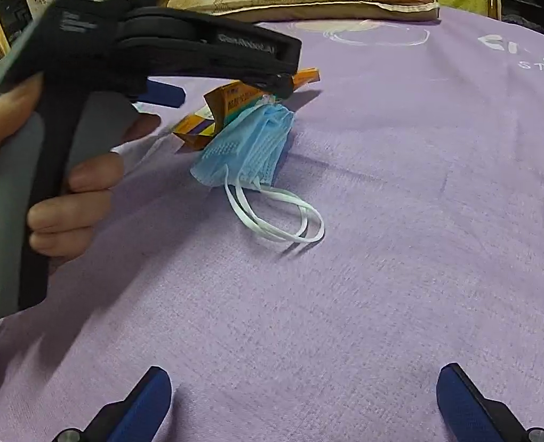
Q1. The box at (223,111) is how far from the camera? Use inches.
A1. 7.9 inches

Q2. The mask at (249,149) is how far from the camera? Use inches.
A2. 7.0 inches

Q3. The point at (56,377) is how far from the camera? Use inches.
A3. 5.1 inches

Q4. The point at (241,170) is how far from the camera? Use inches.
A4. 6.8 inches

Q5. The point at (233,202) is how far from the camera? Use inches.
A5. 6.9 inches

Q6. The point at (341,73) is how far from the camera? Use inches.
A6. 11.4 inches

